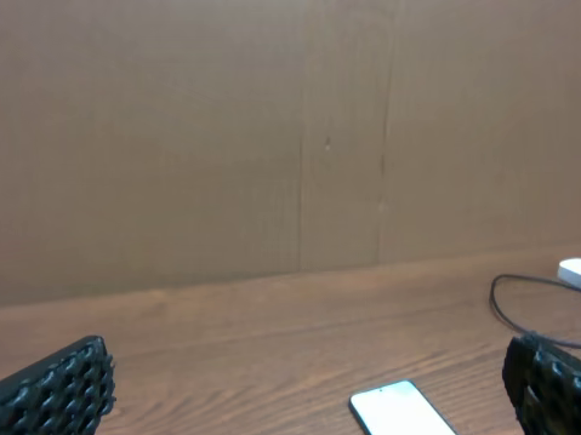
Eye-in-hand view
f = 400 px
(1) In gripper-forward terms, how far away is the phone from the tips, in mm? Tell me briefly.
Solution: About 190 mm, forward only.
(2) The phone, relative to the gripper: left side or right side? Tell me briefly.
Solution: Right.
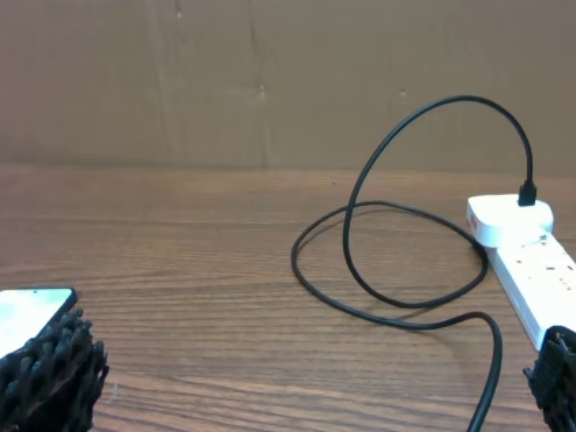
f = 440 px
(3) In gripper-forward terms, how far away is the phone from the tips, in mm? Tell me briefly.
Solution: About 215 mm, forward only.
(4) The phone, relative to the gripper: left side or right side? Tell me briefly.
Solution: Left.
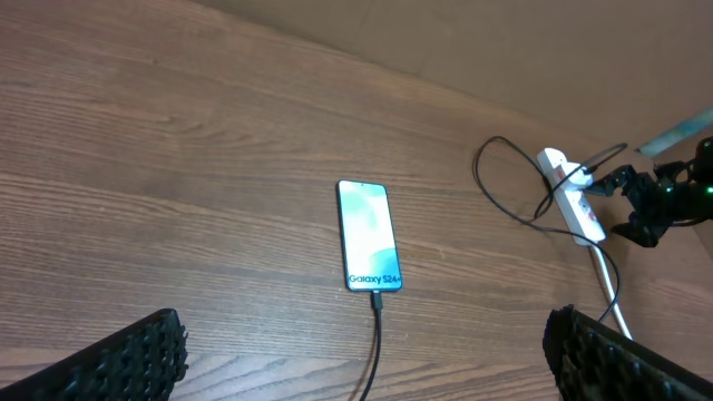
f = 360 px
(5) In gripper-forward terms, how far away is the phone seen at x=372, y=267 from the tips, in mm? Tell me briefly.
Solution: About 303 mm, forward only.
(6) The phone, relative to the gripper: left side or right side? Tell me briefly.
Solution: Right.
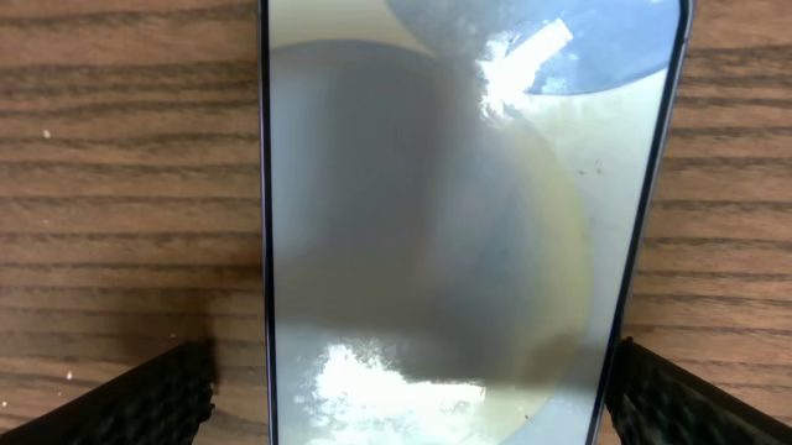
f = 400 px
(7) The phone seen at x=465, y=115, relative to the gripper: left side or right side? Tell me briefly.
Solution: Right.
